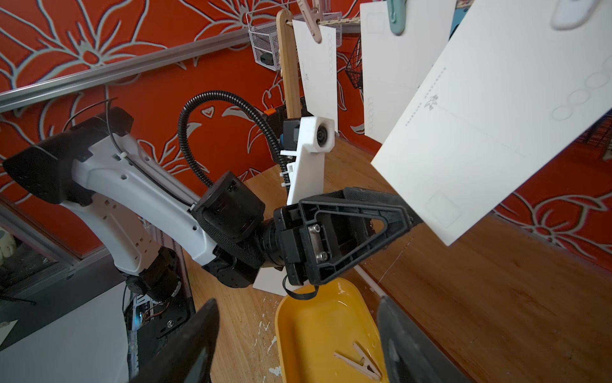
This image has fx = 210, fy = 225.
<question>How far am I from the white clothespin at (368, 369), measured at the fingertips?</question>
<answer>~37.9 cm</answer>
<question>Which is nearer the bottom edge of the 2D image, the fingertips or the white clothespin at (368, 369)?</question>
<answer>the white clothespin at (368, 369)</answer>
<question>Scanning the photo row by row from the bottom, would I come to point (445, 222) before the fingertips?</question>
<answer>no</answer>
